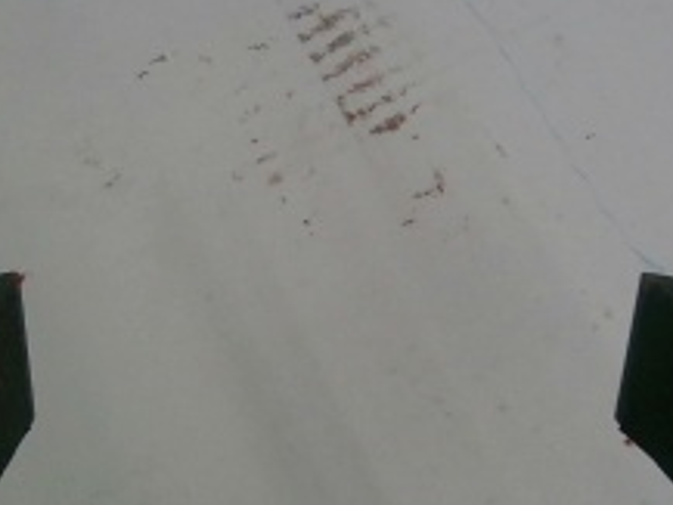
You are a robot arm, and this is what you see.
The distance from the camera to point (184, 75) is 29 cm.
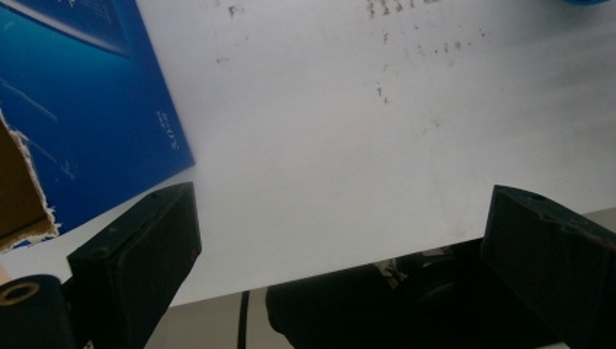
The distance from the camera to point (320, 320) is 40 cm.
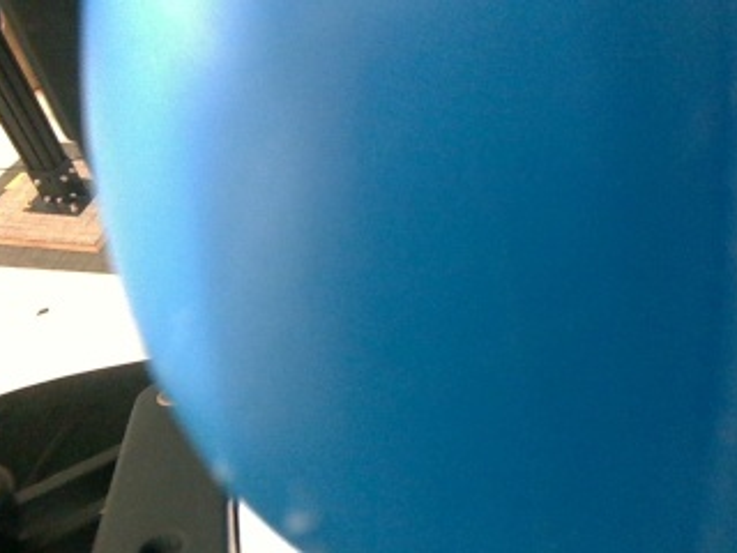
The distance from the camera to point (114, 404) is 39 cm.
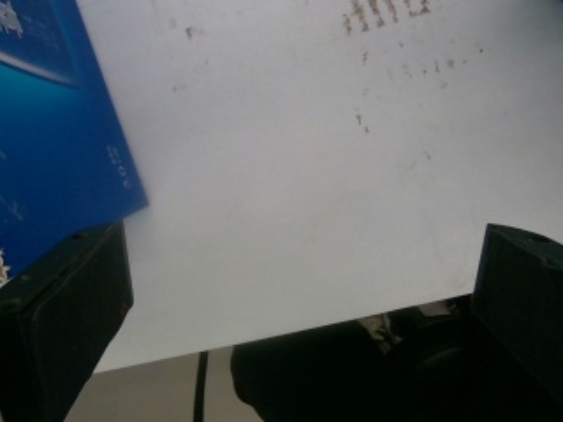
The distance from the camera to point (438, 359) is 56 cm.
